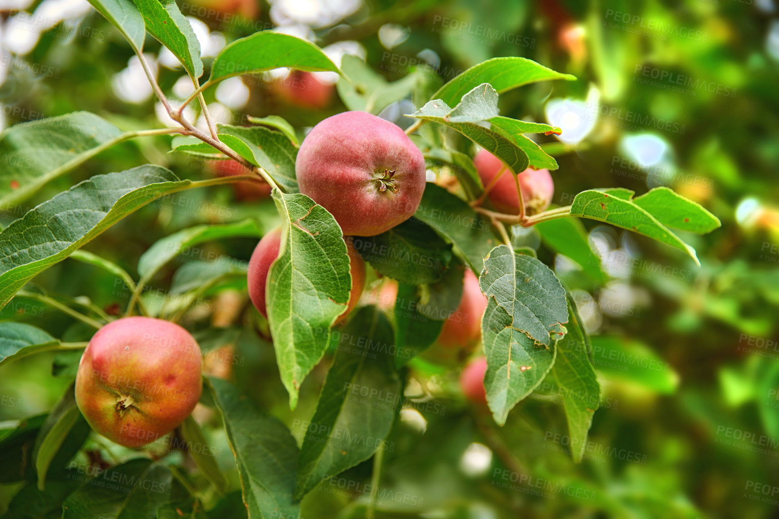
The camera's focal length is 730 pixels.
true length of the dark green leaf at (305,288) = 9 cm
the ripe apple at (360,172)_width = 7 cm
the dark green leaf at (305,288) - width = 4 cm
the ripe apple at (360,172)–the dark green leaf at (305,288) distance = 7 cm
